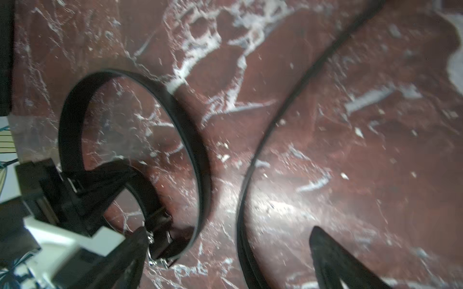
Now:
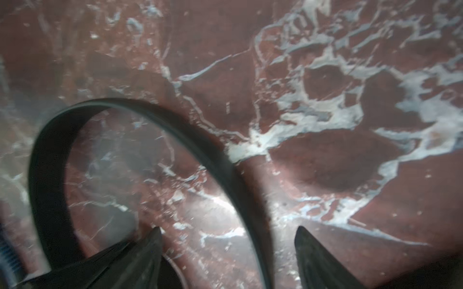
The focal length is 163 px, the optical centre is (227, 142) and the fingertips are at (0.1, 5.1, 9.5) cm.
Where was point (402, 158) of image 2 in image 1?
[245, 53]
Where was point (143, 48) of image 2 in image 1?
[115, 45]
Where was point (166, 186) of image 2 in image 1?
[140, 128]
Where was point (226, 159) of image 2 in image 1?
[167, 93]
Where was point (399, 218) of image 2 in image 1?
[257, 90]
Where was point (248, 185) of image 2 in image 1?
[181, 105]
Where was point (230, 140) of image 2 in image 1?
[166, 81]
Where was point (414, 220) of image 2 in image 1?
[264, 88]
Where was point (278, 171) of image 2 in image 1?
[193, 89]
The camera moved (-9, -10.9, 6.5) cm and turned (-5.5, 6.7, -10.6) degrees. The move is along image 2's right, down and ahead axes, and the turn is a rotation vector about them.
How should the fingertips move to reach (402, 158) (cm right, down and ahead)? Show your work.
In image 1: (245, 53)
Lens distortion: small
Without the rotation = (245, 53) rotated by (5.5, -6.7, 10.6) degrees = (245, 36)
Disparity in x = 245 - 402 = -157 px
Pixels from centre = 245 - 227 = 18 px
Depth = (focal length * move right - pixels from centre * move ahead) / disparity = (163 * (-9) - 18 * 6.5) / (-157) = (-1467 - 117) / (-157) = -1584 / (-157) = 10.1 cm
Right of the camera = (x - centre x) * depth / focal length = (402 - 227) * 10.1 / 163 = 10.8 cm
Down from the camera = (y - centre y) * depth / focal length = (158 - 142) * 10.1 / 163 = 1.0 cm
From the fingertips = (right, down, depth) - fingertips = (10.8, 1.0, 10.1) - (0.1, 5.1, 9.5) = (10.7, -4.1, 0.6) cm
Between the fingers? no
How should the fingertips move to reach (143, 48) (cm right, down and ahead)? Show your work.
In image 1: (115, 45)
Lens distortion: small, but non-square pixels can throw off triangulation
Estimated depth: about 13.9 cm
Right of the camera: about -7.1 cm
Down from the camera: about -7.5 cm
From the fingertips = (right, down, depth) - fingertips = (-7.1, -7.5, 13.9) - (0.1, 5.1, 9.5) = (-7.2, -12.6, 4.4) cm
Between the fingers? no
